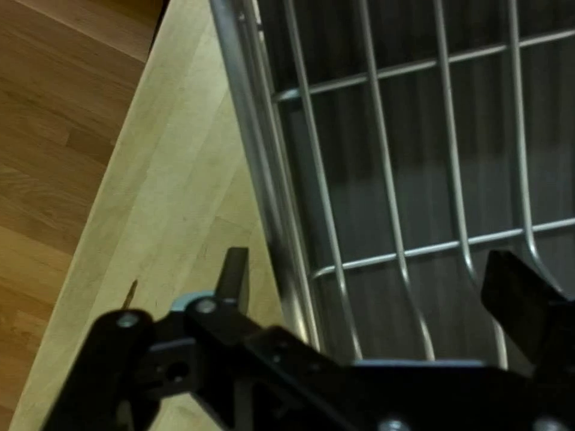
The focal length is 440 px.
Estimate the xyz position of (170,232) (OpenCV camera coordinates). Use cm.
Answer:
(-6.9, 1.0, 25.9)

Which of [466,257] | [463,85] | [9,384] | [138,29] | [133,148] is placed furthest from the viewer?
[9,384]

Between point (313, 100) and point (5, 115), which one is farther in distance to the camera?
point (5, 115)

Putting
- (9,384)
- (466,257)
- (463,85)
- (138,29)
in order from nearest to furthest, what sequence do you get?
(463,85) → (466,257) → (138,29) → (9,384)

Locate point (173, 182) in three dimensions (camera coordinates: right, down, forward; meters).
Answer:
(-0.065, -0.019, 0.251)

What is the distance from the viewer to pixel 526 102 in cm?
19.9

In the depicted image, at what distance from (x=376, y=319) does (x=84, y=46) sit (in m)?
1.070

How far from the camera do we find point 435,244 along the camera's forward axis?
0.718 feet

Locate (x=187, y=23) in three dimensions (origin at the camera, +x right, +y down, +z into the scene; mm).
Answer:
(-52, -100, 228)

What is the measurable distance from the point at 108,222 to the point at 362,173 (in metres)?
0.151

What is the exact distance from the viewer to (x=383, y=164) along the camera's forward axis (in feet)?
0.680

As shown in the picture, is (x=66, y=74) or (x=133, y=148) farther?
(x=66, y=74)

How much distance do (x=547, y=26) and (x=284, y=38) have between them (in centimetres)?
11.2

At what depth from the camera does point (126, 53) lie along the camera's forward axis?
1.048 m

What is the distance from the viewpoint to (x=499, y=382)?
0.091 metres

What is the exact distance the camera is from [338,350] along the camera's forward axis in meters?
0.236

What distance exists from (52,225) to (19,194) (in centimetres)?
11.1

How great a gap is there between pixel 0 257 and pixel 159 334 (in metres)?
1.297

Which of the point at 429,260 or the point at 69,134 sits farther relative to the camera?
the point at 69,134

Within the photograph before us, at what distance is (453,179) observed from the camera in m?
0.209

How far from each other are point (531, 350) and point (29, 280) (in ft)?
4.351

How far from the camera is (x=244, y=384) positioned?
0.311ft

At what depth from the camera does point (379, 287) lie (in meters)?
0.226
